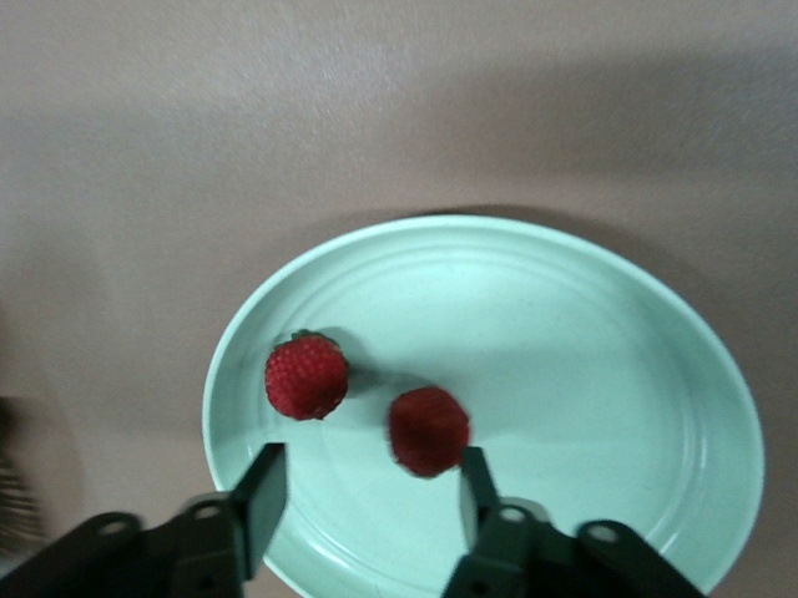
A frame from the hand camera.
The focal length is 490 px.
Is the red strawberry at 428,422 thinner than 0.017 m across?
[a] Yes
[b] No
b
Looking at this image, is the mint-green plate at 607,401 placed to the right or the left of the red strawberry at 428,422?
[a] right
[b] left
a
